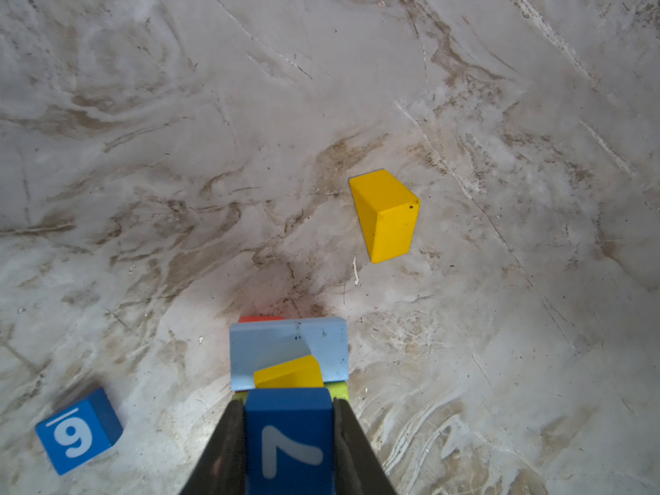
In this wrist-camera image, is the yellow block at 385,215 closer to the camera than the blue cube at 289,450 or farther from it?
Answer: Farther.
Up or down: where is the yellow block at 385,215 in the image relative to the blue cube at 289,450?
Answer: Up.
